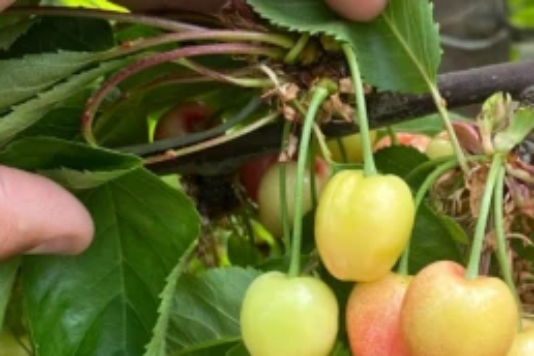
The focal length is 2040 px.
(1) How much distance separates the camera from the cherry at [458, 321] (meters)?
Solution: 0.387 meters
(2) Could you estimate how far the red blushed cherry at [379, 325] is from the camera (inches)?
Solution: 15.8 inches
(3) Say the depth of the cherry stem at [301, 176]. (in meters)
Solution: 0.411 meters
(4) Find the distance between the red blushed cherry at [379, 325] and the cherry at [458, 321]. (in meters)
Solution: 0.021 meters
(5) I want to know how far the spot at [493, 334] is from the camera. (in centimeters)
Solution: 39.0 centimeters
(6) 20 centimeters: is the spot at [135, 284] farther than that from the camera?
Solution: Yes
